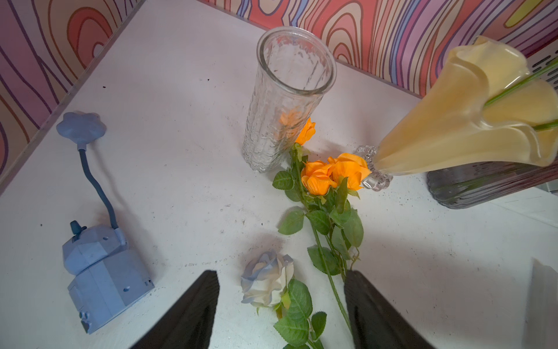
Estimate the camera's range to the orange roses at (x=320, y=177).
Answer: Depth: 312 millimetres.
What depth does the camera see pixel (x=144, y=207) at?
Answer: The depth is 281 millimetres.
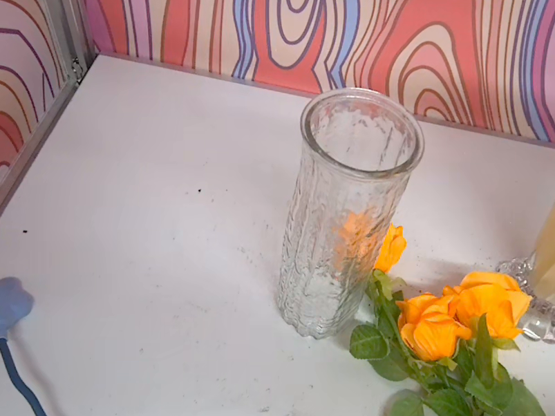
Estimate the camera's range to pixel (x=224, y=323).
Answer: Depth: 411 millimetres.
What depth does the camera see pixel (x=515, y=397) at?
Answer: The depth is 369 millimetres.
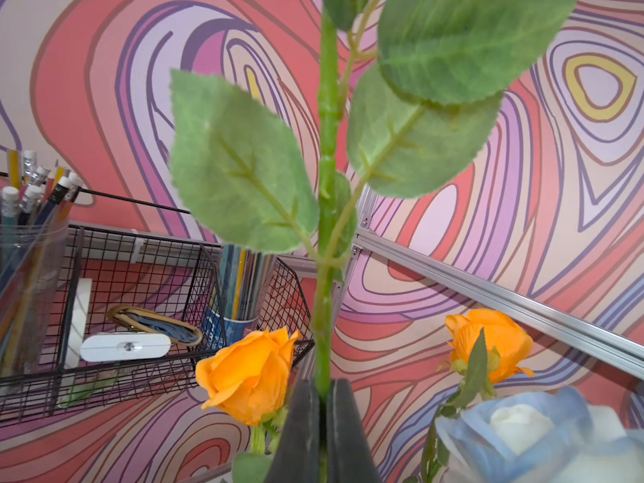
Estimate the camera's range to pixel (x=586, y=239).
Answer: Depth: 331 millimetres.
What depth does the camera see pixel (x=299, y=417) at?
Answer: The depth is 73 millimetres.
